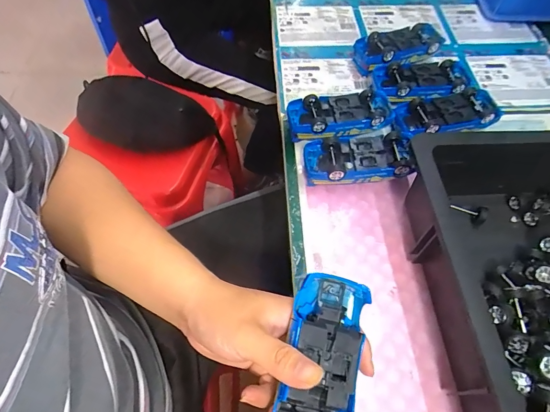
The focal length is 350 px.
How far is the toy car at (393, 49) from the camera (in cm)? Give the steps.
Edges: (353, 60), (440, 35)
Physical span ~ 13.9 cm
Span in the image = sqrt((440 - 353)**2 + (60 - 35)**2) = 91 px
Depth = focal length * physical span / span in the image = 350 * 13.9 / 91 = 53.5 cm
